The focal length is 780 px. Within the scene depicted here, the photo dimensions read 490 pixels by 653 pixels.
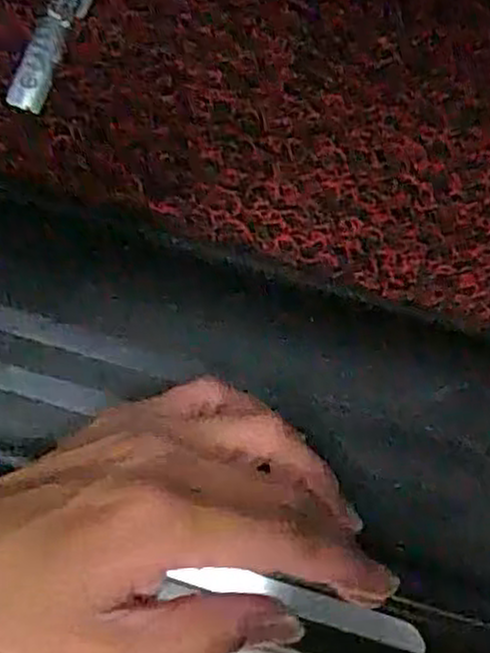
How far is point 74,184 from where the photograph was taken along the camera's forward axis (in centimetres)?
32.1

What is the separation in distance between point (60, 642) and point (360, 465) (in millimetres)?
119

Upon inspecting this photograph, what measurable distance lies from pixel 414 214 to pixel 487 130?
46mm

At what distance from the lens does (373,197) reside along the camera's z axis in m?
0.31

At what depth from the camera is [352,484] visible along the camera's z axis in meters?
0.28

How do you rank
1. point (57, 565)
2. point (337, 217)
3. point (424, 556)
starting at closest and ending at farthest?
point (57, 565) < point (424, 556) < point (337, 217)

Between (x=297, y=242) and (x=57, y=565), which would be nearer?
(x=57, y=565)

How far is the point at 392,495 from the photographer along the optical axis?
0.28 m

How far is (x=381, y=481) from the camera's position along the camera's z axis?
0.919 feet

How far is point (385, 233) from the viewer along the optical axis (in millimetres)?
306

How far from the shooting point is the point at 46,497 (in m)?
0.23

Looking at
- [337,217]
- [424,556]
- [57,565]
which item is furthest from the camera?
[337,217]

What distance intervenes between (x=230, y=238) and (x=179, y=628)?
14.9 cm

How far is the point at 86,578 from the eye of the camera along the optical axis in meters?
0.21

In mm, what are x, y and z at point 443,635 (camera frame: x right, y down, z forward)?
(74, 116, 281)

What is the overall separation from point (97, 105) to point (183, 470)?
0.530ft

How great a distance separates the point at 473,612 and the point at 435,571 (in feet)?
0.06

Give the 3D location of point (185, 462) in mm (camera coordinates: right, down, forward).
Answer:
(-18, 41, 235)

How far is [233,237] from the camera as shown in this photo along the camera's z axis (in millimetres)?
310

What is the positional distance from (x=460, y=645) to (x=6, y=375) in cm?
19.5

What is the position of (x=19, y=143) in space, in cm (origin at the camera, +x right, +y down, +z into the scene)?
(-8.8, -7.1, 32.3)

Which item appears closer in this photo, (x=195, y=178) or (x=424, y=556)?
(x=424, y=556)

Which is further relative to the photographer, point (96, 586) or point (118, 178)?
point (118, 178)
